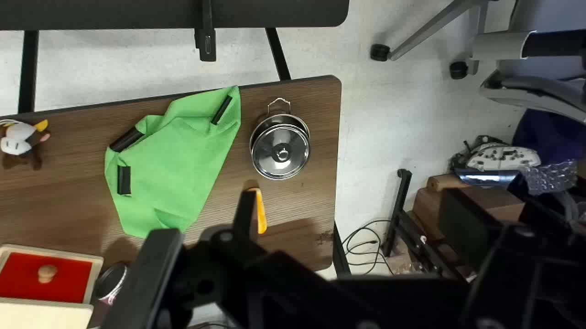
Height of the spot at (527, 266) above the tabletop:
0.44 m
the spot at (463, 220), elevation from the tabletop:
0.40 m
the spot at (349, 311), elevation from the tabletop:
0.44 m
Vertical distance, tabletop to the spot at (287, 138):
0.05 m
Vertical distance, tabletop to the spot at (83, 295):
0.08 m
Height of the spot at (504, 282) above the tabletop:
0.44 m
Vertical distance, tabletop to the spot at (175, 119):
0.00 m
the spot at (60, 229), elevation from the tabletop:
0.00 m
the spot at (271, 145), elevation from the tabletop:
0.05 m
